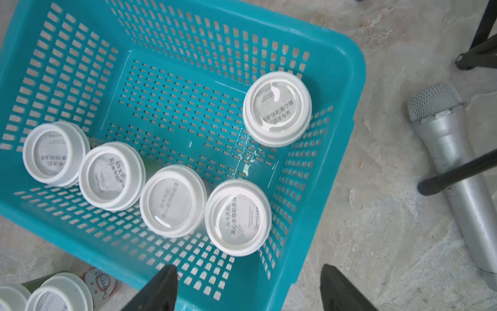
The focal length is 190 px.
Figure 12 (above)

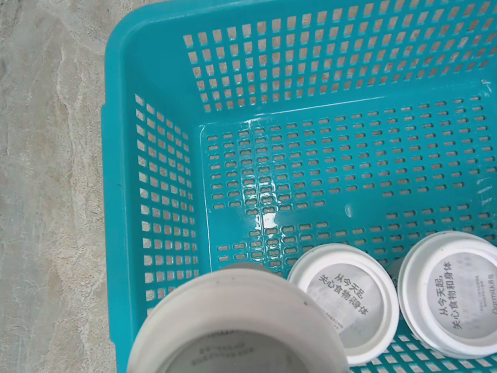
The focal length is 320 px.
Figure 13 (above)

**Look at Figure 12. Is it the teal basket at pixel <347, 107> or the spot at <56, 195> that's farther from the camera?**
spot at <56, 195>

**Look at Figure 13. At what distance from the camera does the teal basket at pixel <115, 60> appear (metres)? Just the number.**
0.208

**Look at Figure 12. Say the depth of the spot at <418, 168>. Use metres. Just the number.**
0.253

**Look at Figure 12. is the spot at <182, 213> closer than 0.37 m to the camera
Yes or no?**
Yes.

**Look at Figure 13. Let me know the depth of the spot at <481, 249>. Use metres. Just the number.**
0.191

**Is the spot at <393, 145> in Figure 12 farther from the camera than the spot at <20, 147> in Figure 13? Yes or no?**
No.

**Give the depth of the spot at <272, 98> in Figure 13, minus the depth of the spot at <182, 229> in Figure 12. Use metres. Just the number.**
0.088

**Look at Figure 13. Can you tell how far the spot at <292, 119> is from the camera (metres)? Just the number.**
0.298

